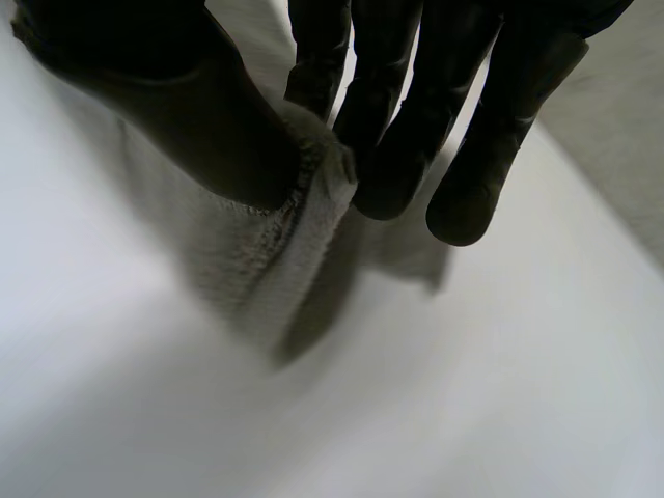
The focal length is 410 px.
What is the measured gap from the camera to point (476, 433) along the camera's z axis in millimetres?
296

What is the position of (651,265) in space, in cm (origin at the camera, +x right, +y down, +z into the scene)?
(42.5, 2.6, 53.3)

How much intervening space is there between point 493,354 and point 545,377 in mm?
58

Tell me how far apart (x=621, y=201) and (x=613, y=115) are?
11.4 centimetres

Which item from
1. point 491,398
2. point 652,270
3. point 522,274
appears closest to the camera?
point 491,398

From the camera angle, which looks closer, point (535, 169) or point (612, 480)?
point (612, 480)

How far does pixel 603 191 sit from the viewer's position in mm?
554

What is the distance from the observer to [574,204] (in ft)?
1.694

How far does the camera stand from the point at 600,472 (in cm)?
32.8

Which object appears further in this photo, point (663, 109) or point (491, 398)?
point (663, 109)

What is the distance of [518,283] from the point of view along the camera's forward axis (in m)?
0.396

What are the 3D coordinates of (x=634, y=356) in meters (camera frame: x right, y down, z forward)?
(0.320, 0.116, 0.423)

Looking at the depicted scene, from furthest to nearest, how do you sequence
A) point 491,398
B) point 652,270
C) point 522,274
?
point 652,270 > point 522,274 > point 491,398

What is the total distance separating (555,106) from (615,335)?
31.7 centimetres

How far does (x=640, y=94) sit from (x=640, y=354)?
1.010 feet

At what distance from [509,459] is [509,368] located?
0.070m

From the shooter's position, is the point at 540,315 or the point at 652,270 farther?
the point at 652,270

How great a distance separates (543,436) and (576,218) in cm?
29.5

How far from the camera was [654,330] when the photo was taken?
464 millimetres

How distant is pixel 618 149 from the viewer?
52.5cm

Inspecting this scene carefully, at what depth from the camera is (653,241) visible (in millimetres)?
532

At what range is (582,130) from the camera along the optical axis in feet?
1.791

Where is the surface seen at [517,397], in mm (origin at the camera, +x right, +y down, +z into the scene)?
(152, 123, 328)
